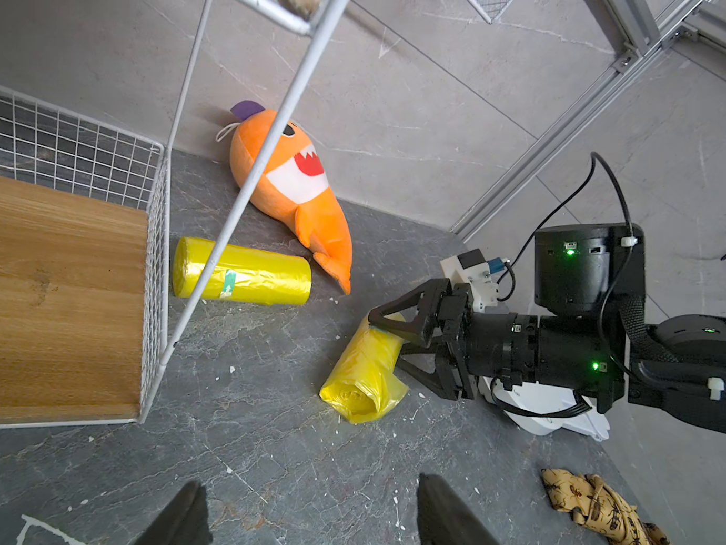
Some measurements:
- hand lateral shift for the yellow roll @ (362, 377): Right: 4.3 cm
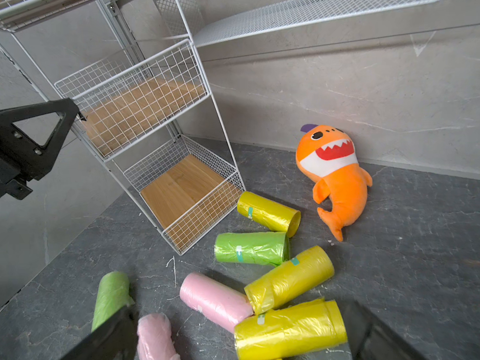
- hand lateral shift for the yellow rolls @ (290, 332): Right: 5.5 cm
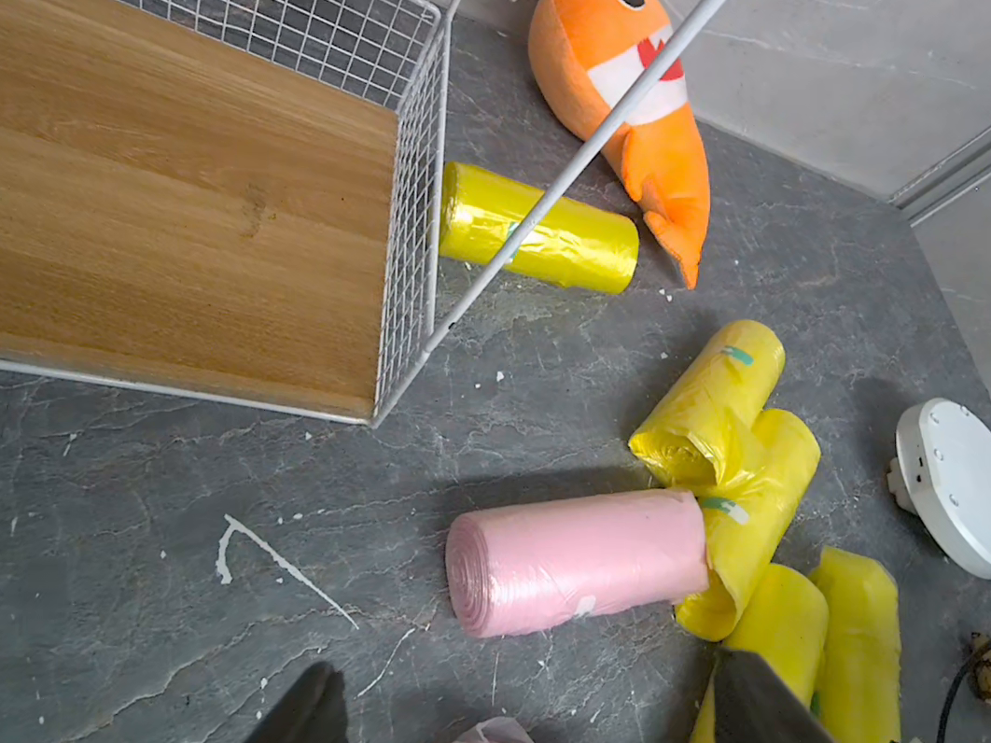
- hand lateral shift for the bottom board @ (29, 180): Left: 21.2 cm
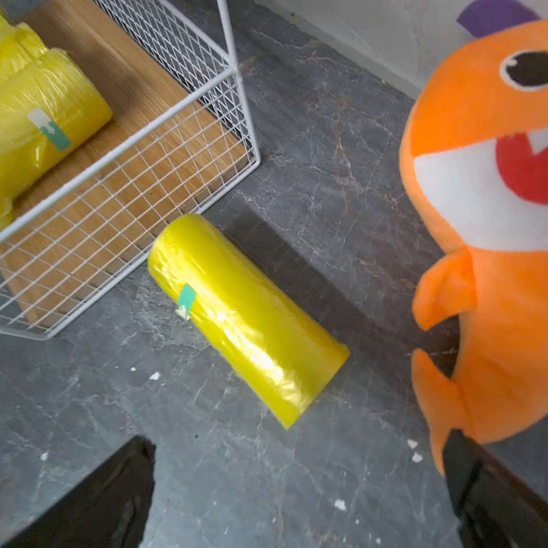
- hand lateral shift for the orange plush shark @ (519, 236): Right: 10.2 cm
